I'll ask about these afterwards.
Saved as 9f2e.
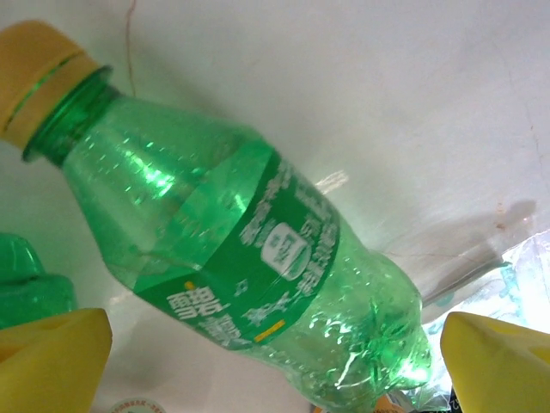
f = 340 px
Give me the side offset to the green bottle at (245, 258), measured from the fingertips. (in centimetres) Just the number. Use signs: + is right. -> -0.8
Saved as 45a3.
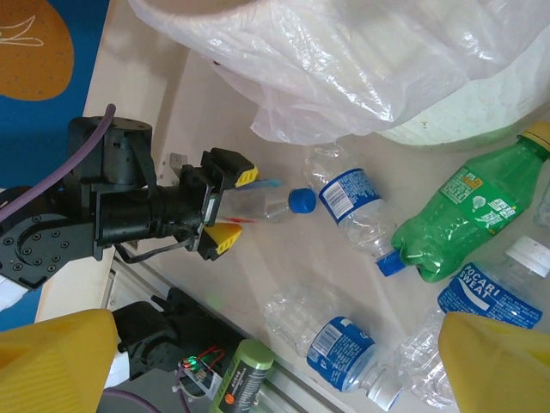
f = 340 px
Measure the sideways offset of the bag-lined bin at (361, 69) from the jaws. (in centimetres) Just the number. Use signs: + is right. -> 3.0
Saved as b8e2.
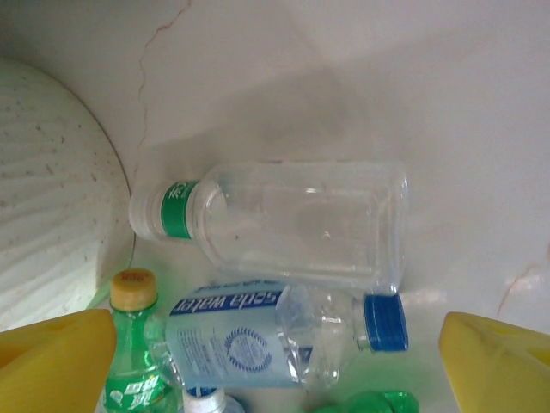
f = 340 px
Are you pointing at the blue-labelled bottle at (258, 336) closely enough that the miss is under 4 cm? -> no
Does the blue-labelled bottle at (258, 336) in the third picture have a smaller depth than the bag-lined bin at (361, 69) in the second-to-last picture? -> no
